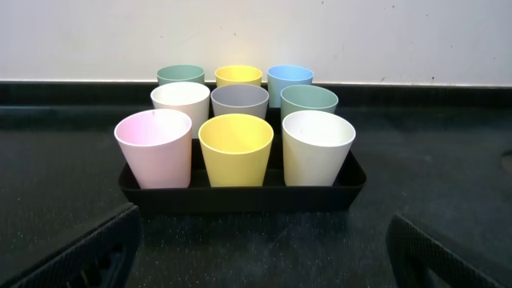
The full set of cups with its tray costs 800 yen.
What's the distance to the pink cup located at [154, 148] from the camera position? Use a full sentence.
The distance from the camera to the pink cup located at [154, 148] is 9.7 in.

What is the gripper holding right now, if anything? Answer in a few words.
Nothing, it's empty.

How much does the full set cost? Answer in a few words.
800 yen

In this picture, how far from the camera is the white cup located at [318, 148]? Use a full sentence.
In camera coordinates, the white cup located at [318, 148] has a depth of 9.7 in.

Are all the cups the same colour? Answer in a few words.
No, they vary.

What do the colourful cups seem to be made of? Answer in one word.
Plastic

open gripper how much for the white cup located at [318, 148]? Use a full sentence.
From the image, the width of the white cup located at [318, 148] is estimated at 2.6 in.

